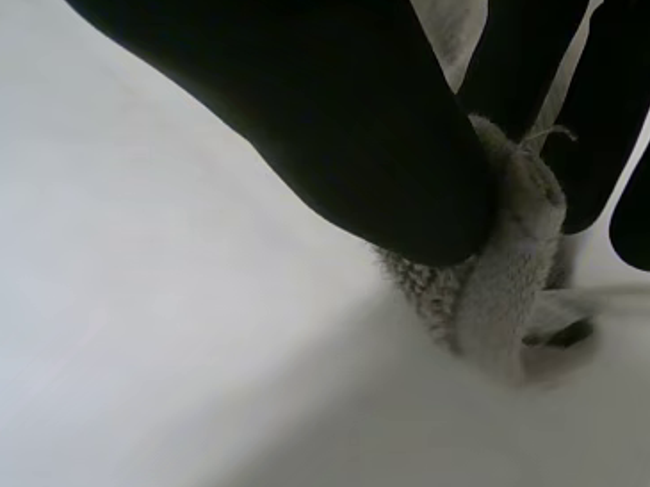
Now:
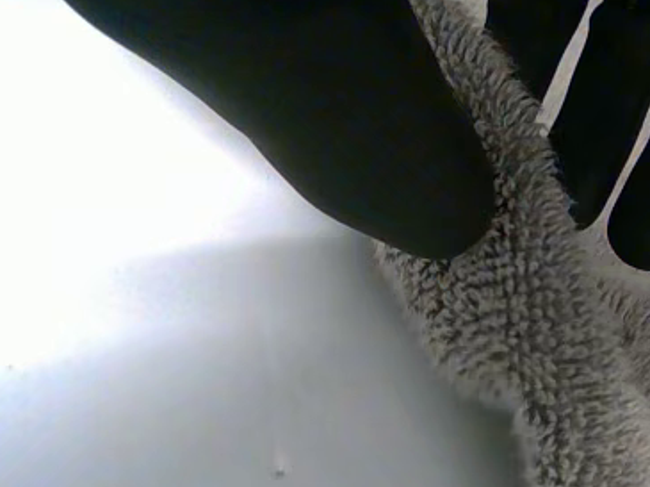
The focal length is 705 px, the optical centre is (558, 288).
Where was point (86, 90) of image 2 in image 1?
out of view
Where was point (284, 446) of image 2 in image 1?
out of view
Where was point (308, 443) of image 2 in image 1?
out of view
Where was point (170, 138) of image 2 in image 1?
out of view
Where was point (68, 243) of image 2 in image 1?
out of view
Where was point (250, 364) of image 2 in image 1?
out of view
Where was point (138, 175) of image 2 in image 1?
out of view
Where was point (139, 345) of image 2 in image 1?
out of view
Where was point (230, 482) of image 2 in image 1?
out of view
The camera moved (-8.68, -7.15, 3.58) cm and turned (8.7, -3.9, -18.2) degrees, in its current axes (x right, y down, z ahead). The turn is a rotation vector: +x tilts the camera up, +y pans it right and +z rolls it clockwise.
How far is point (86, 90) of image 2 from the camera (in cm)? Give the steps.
Same point in image 1: out of view, so can't triangulate
Estimated depth ≈ 14.3 cm
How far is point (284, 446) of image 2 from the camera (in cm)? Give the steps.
Same point in image 1: out of view, so can't triangulate
Estimated depth ≈ 12.6 cm
